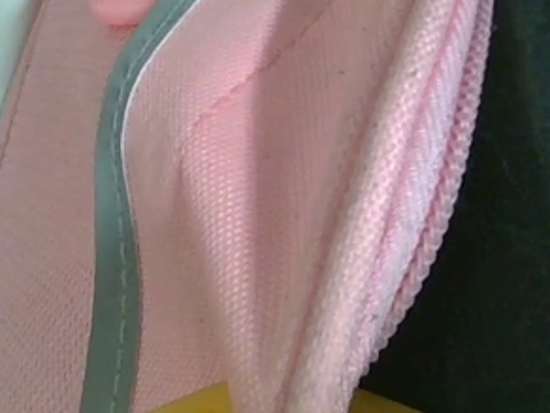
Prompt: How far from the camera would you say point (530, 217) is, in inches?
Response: 3.4 in

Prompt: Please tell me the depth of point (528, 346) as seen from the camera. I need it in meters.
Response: 0.084 m

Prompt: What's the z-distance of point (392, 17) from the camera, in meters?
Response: 0.088 m

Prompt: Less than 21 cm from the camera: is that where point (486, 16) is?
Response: yes

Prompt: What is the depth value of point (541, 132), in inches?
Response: 3.4 in

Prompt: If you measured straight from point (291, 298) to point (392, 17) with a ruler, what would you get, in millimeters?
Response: 36 mm

